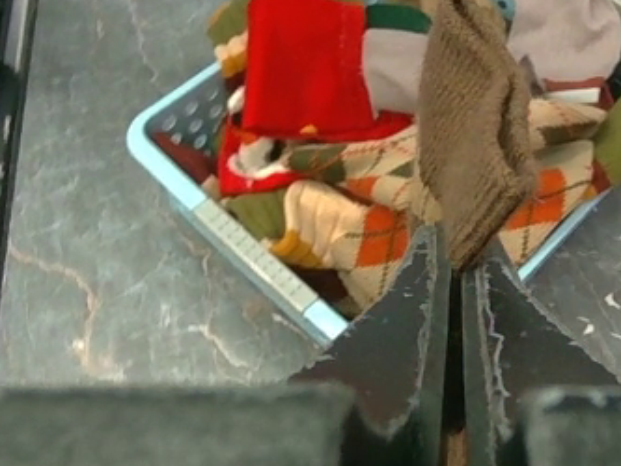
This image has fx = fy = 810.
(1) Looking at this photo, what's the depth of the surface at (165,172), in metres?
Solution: Close to 0.432 m.
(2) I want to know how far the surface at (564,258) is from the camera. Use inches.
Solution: About 19.4 in from the camera.
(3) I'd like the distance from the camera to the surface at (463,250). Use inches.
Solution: About 4.7 in from the camera.
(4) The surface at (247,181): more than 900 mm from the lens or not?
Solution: no
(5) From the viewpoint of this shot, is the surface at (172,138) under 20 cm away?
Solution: no
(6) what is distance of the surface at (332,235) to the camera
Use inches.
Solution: About 16.8 in from the camera.
